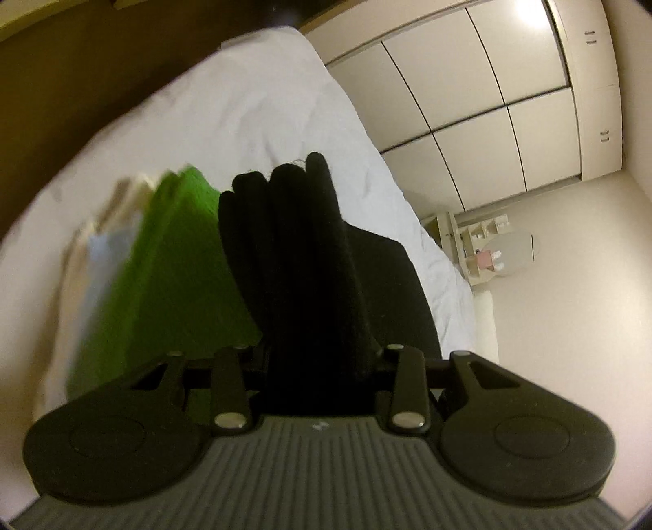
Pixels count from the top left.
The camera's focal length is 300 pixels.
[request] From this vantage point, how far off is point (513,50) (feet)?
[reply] 4.0 feet.
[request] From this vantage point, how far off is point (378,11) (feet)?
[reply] 4.1 feet.
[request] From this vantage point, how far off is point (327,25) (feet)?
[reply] 4.5 feet.
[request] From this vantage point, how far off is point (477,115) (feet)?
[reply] 5.5 feet.
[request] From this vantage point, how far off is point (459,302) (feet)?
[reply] 5.1 feet.
